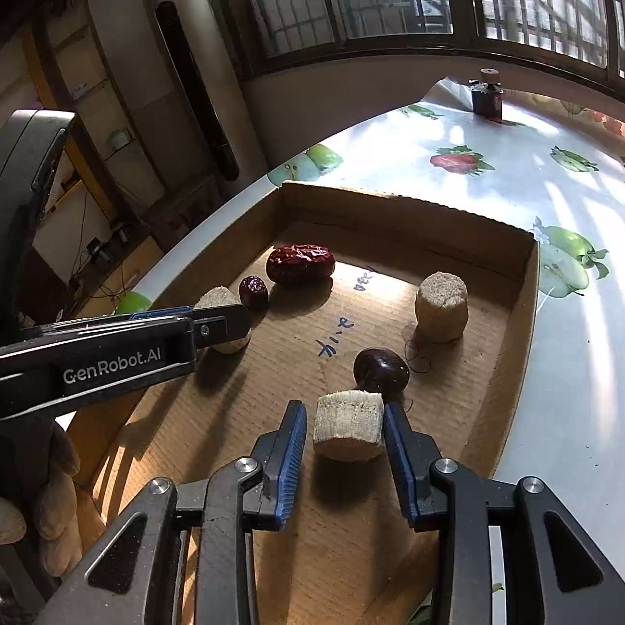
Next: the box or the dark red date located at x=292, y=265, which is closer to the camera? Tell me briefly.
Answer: That would be the box.
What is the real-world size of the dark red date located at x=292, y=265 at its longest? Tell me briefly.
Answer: I make the dark red date located at x=292, y=265 about 4 cm.
